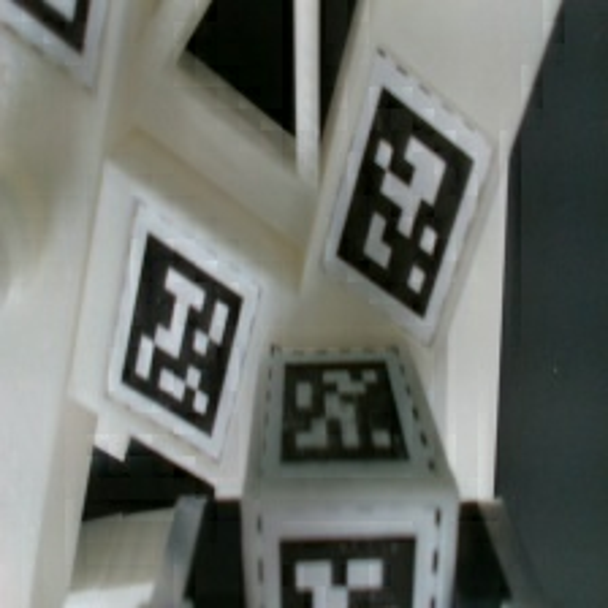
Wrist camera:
* **viewer distance to point [270, 204]:** 9 cm
* **depth at point [240, 335]:** 9 cm
* **distance from camera to point [365, 302]:** 9 cm
* **point [538, 229] z-depth:** 19 cm
